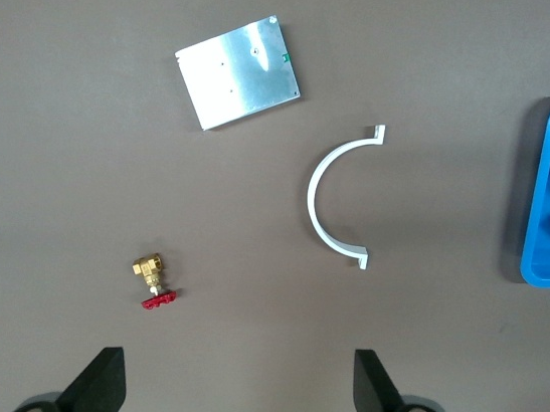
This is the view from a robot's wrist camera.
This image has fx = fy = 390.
estimated depth of point (455, 179) = 21.7 in.
closer one (point (292, 19), point (168, 364)) = Point (292, 19).
point (84, 140) depth estimate = 21.1 in.
